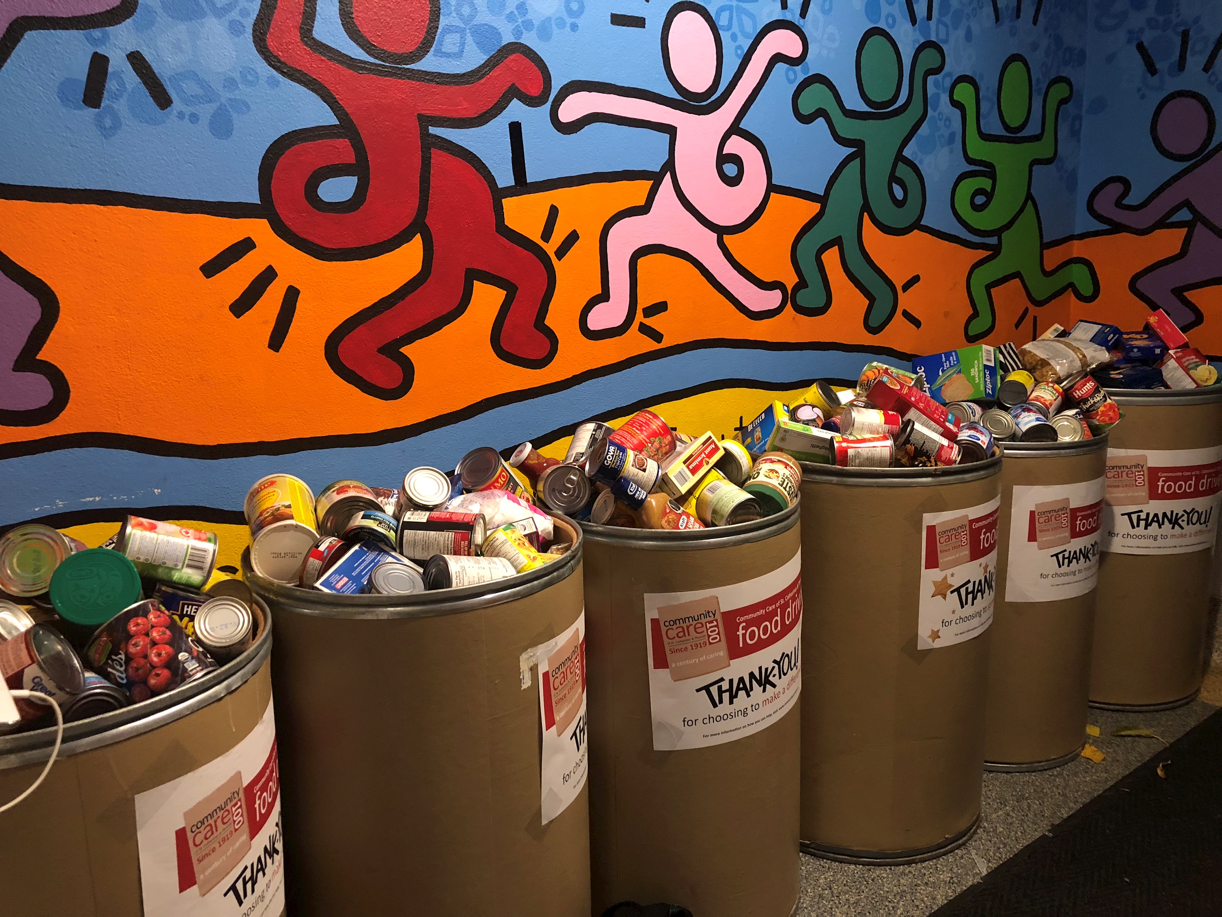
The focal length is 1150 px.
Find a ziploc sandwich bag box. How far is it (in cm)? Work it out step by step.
Pixel: (961, 373)
Endpoints: (913, 371), (996, 373)
Size in pixels = √((996 - 913)² + (373 - 371)²) = 83 px
Real size ≈ 17.9 cm
Depth = focal length · real size / size in pixels = 1150 · 17.9 / 83 = 248.0 cm
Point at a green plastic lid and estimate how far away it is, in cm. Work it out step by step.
Pixel: (94, 586)
Endpoints: (51, 598), (139, 575)
Size in pixels = √((139 - 51)² + (598 - 575)²) = 91 px
Real size ≈ 10.6 cm
Depth = focal length · real size / size in pixels = 1150 · 10.6 / 91 = 134.0 cm
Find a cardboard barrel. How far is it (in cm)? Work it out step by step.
Pixel: (894, 656)
Endpoints: (882, 861), (908, 469)
Size in pixels = √((908 - 882)² + (861 - 469)²) = 393 px
Real size ≈ 69.5 cm
Depth = focal length · real size / size in pixels = 1150 · 69.5 / 393 = 203.4 cm
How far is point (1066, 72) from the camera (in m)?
3.04
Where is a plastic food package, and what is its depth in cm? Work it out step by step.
Pixel: (503, 510)
Endpoints: (451, 500), (550, 522)
Size in pixels = √((550 - 451)² + (522 - 500)²) = 101 px
Real size ≈ 14.5 cm
Depth = focal length · real size / size in pixels = 1150 · 14.5 / 101 = 165.1 cm
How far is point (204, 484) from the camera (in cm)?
167.3
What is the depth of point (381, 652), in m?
1.44
